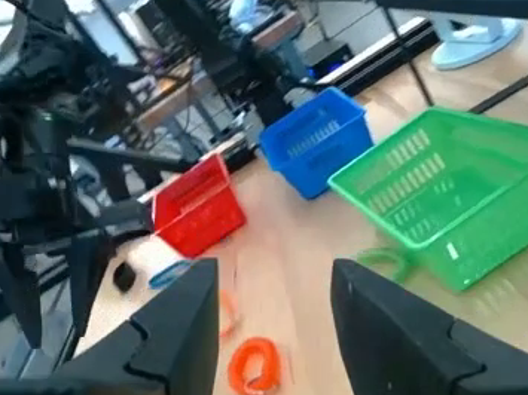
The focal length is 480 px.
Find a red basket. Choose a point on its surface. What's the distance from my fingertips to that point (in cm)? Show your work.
Where the fingertips would meet: at (283, 280), depth ≈ 10.9 cm
Red basket: at (197, 208), depth ≈ 56.2 cm
Forward = object depth − fingertip depth = 56.2 − 10.9 = 45.3 cm
Right of the fingertips ≈ -5.7 cm
Down from the fingertips ≈ -0.6 cm
Distance = √(forward² + right² + down²) = √(45.3² + (-5.7)² + (-0.6)²) = 45.7 cm
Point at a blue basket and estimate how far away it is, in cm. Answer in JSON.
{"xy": [322, 119], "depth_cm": 63.7}
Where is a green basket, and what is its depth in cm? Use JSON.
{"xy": [461, 183], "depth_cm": 39.4}
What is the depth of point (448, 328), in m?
0.073
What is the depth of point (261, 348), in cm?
37.0
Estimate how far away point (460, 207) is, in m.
0.374
